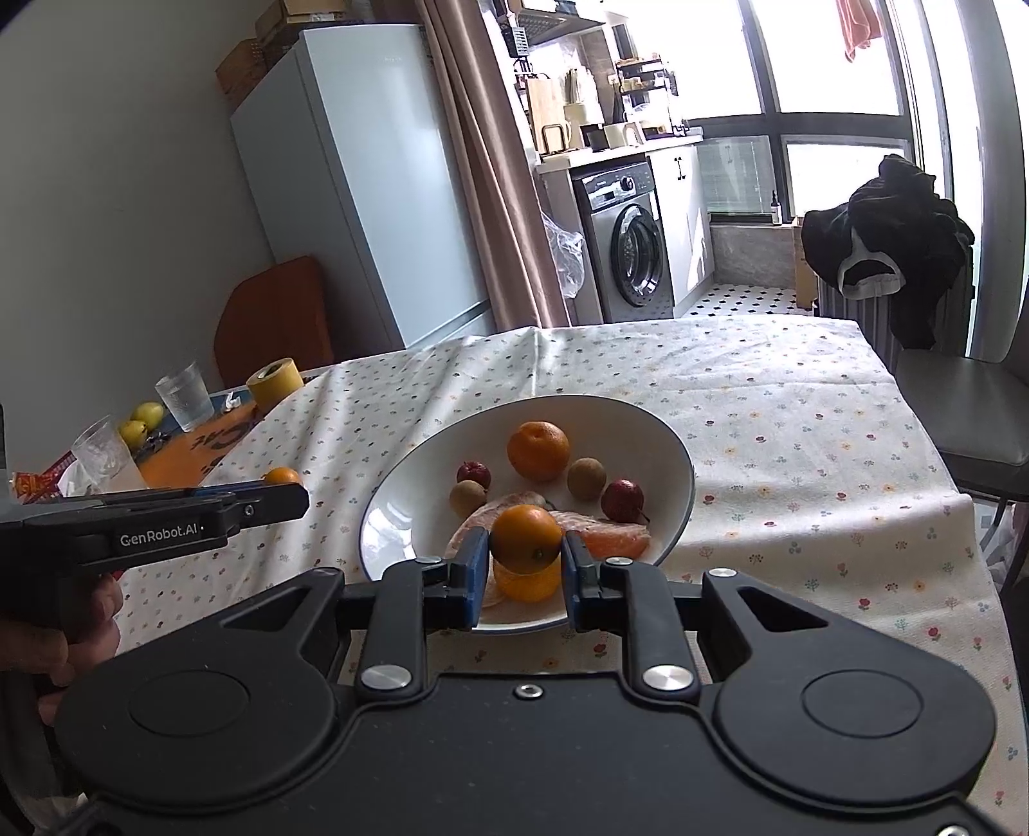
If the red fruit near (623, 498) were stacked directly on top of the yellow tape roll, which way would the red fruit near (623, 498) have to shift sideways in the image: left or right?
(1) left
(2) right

(1) left

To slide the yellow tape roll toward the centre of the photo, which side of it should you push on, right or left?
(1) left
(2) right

(1) left

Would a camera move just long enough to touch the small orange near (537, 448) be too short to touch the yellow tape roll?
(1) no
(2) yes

(2) yes

